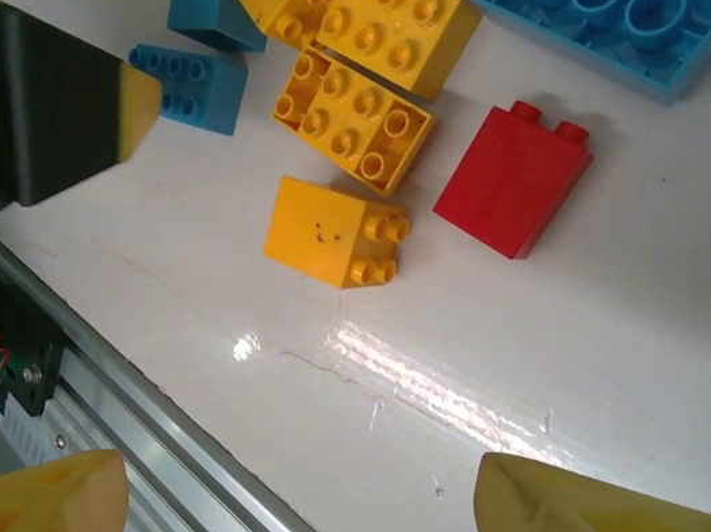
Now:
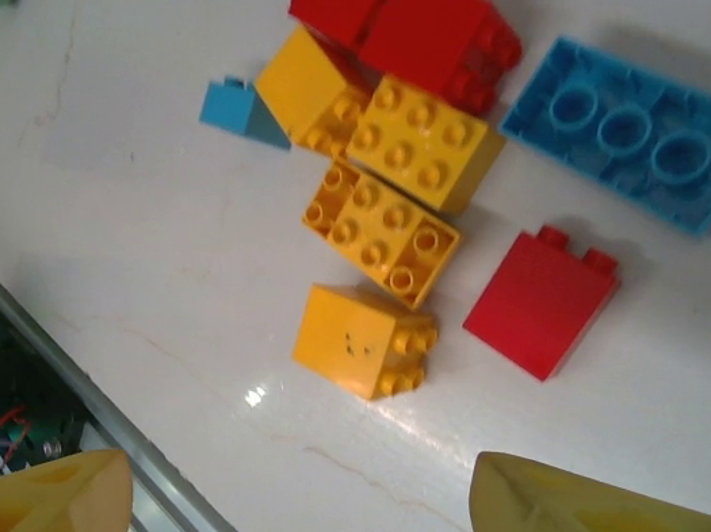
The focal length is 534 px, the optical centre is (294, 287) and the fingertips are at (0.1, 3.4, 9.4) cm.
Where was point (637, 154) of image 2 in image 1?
[610, 11]
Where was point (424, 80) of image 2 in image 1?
out of view
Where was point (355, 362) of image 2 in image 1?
[326, 250]
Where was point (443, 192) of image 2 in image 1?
[414, 73]
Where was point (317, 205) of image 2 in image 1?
[288, 97]
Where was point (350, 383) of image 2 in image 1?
[321, 274]
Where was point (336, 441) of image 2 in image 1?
[310, 341]
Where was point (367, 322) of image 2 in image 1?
[337, 209]
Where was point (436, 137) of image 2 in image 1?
[407, 13]
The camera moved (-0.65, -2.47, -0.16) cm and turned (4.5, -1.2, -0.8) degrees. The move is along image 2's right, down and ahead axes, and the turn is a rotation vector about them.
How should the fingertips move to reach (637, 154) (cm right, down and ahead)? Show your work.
Same point in image 1: (610, 11)
Lens distortion: small
Without the rotation = (610, 11) rotated by (-4.5, 1.2, 0.8) degrees = (617, 63)
Parallax in y = 63 - 154 = -91 px
Pixels from centre = 63 - 287 = -224 px
Depth = (focal length * move down - pixels from centre * move ahead) / parallax = (534 * (-2.47) - (-224) * (-0.16)) / (-91) = (-1318.98 - 35.84) / (-91) = -1354.82 / (-91) = 14.9 cm
Right of the camera ≈ 9.7 cm
Down from the camera ≈ -3.8 cm
Offset = (right, down, depth) - fingertips = (9.7, -3.8, 14.9) - (0.1, 3.4, 9.4) = (9.6, -7.2, 5.5) cm
If I closed now, would that point be between the fingertips? no
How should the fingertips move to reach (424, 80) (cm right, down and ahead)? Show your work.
Same point in image 1: out of view, so can't triangulate
Depth ≈ 17.6 cm
Right of the camera = (x - centre x) * depth / focal length = (424 - 294) * 17.6 / 534 = 4.3 cm
Down from the camera = (y - centre y) * depth / focal length = (80 - 287) * 17.6 / 534 = -6.8 cm
Offset = (right, down, depth) - fingertips = (4.3, -6.8, 17.6) - (0.1, 3.4, 9.4) = (4.2, -10.2, 8.2) cm
If I closed now, would that point be between the fingertips? no
